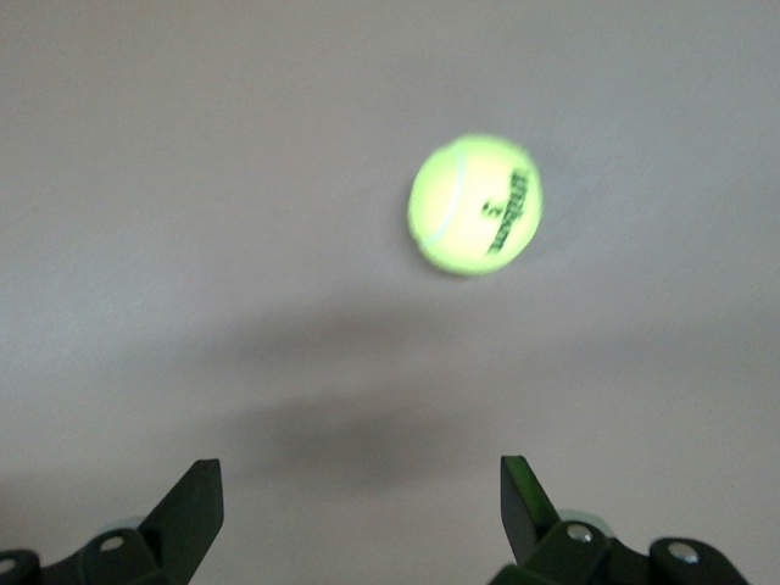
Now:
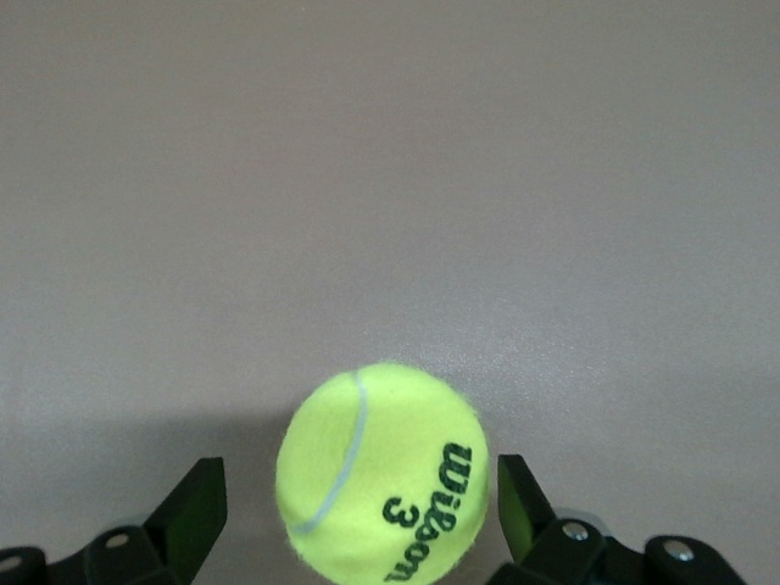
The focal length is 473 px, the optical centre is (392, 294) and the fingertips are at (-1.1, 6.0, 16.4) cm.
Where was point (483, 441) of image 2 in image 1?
[536, 177]
